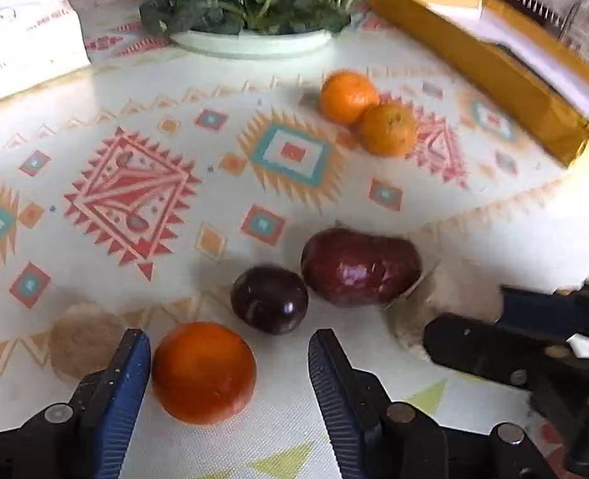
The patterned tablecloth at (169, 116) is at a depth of 22.5 cm.
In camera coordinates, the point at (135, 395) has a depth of 9.3 cm.
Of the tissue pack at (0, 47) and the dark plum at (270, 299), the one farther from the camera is the tissue pack.
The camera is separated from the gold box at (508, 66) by 26.8 cm.
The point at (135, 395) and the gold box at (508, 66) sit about 34.3 cm from each other.
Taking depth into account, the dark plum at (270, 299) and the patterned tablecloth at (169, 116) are 15.1 cm apart.
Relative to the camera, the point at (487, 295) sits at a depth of 13.7 cm.
